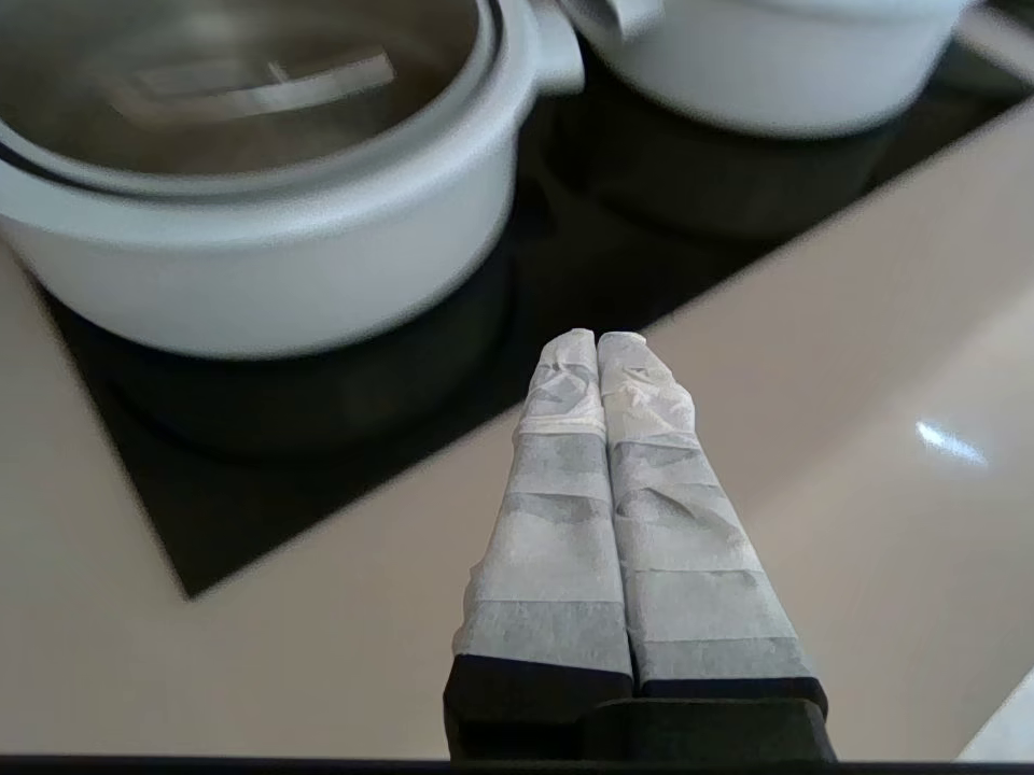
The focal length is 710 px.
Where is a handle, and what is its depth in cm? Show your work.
Pixel: (198, 93)
Opposite edges: (112, 104), (393, 69)
Apparent size = √((393 − 112)² + (104 − 69)²) = 283 px
Physical size ≈ 19.5 cm
Depth = focal length × physical size ÷ apparent size = 710 × 19.5 ÷ 283 = 48.9 cm
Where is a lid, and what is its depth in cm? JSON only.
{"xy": [155, 95], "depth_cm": 49.8}
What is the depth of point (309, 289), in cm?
37.0
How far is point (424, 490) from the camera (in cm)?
38.6
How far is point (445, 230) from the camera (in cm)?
39.7
